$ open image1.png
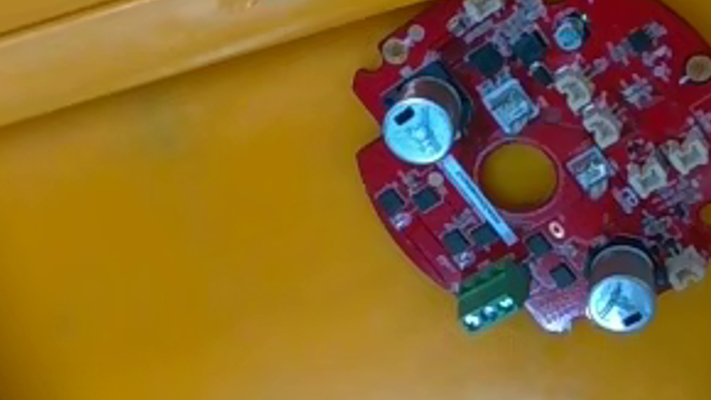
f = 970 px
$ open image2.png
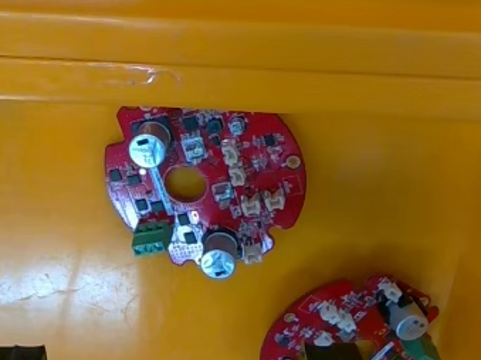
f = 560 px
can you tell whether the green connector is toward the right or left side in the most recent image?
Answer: Left
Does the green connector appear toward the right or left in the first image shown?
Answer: Right
